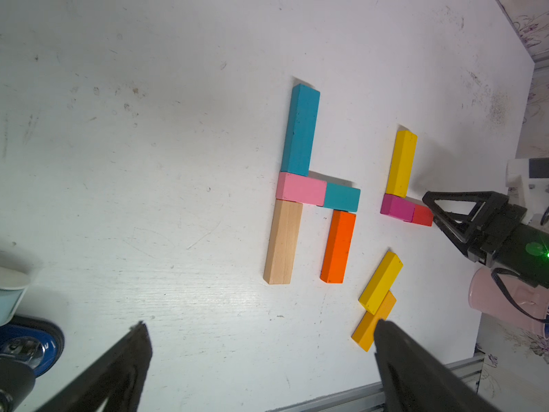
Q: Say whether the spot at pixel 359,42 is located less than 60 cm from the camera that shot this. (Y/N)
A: Y.
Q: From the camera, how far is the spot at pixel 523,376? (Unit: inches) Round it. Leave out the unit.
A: 23
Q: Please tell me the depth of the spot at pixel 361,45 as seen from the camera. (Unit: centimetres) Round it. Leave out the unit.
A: 30
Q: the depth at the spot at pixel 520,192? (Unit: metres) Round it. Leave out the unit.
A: 0.33
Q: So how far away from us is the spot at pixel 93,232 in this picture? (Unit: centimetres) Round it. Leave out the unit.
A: 18
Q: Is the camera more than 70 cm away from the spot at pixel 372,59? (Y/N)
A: N.
